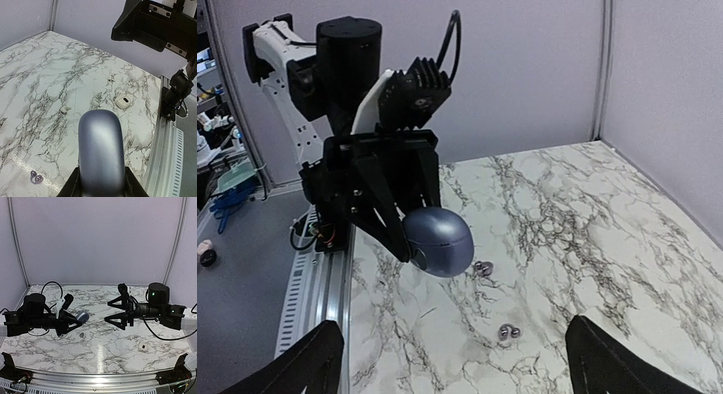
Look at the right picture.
By how much, and which way, is the case at pixel (437, 241) off to the side of the gripper? 10 mm left
Determine the axial distance between the fingertips and the case at pixel (437, 241). 79 mm
